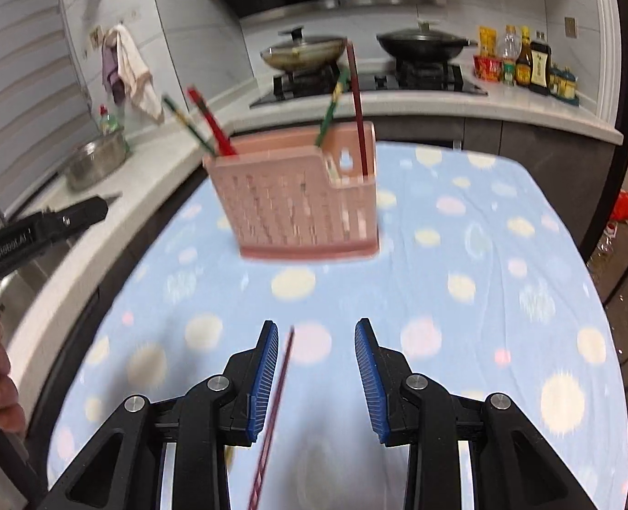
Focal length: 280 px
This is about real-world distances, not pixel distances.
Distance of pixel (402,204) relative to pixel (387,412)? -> About 37.7 cm, straight-line.
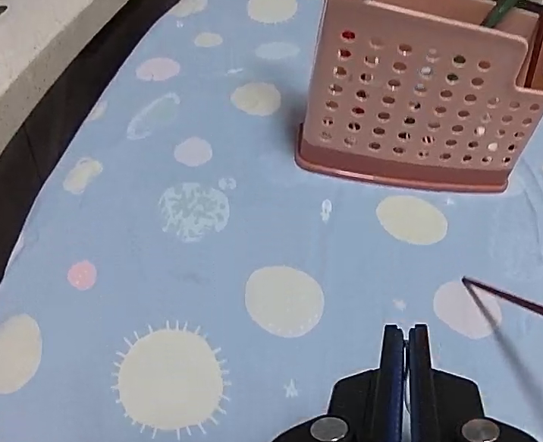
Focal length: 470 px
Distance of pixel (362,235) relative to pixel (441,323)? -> About 8.3 cm, straight-line.
